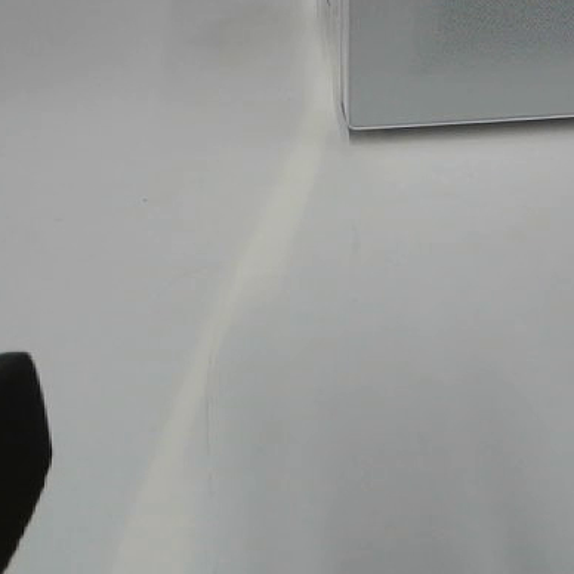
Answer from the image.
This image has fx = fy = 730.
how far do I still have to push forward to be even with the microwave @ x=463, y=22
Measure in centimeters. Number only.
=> 39.0
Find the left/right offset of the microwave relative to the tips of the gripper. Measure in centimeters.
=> 8.9 right
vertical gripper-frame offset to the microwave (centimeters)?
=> 3.9 up
